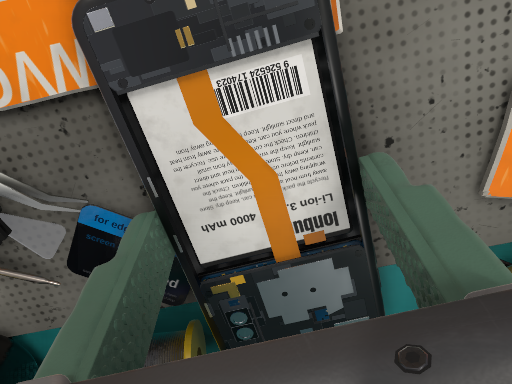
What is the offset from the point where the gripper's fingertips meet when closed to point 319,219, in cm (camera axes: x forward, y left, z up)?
(0.1, -2.2, -0.5)

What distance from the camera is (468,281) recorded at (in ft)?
0.263

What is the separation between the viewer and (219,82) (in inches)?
5.10

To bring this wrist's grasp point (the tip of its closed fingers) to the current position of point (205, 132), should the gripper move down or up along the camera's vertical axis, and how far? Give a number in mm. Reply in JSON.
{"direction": "up", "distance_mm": 25}

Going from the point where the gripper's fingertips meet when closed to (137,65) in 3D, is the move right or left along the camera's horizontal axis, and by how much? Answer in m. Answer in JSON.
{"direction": "left", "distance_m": 0.038}

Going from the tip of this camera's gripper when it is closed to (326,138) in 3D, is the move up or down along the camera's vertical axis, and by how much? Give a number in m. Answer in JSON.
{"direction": "up", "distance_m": 0.024}

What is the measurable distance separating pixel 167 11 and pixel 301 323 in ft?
0.428

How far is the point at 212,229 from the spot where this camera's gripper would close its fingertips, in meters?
0.021

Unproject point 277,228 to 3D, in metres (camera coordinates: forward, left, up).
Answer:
(0.155, -0.008, -0.014)

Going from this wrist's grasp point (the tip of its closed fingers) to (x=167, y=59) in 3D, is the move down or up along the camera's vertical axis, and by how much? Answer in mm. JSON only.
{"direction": "up", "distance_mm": 45}

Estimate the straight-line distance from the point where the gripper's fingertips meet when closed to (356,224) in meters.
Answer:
0.039

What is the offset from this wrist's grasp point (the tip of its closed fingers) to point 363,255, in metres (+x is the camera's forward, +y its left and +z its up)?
(0.008, -0.040, -0.019)

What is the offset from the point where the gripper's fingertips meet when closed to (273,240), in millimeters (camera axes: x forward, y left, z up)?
(5, -5, -13)

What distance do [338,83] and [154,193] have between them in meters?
0.072

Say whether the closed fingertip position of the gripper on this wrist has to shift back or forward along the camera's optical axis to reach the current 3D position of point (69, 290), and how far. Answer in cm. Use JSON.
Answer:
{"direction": "forward", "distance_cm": 2.7}

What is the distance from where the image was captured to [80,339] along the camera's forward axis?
0.320 feet

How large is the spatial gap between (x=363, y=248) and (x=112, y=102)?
104 mm

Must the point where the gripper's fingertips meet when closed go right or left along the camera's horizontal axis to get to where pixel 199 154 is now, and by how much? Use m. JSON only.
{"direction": "left", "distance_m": 0.021}

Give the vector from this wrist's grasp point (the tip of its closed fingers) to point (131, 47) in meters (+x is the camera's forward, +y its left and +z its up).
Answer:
(-0.031, 0.039, 0.048)

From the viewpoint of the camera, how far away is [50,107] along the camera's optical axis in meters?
0.144
